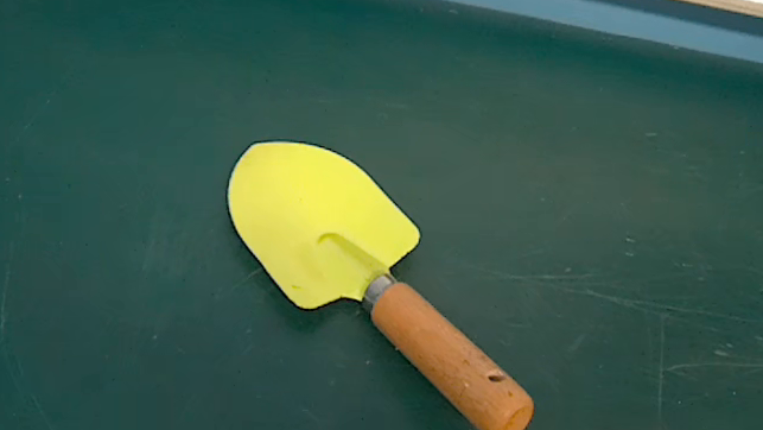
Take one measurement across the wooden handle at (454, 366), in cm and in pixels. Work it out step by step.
Actual span ≈ 8.0 cm
Endpoints: (378, 297), (524, 429)
Span in the image = √((524 − 378)² + (429 − 297)²) = 197 px
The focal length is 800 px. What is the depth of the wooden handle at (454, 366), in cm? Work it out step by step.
Distance = focal length × actual span ÷ span in the image = 800 × 8.0 ÷ 197 = 32.5 cm
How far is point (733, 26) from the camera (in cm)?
49.2
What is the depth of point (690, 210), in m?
0.420
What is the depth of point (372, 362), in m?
0.342
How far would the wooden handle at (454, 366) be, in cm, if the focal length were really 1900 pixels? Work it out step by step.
Distance = focal length × actual span ÷ span in the image = 1900 × 8.0 ÷ 197 = 77.2 cm
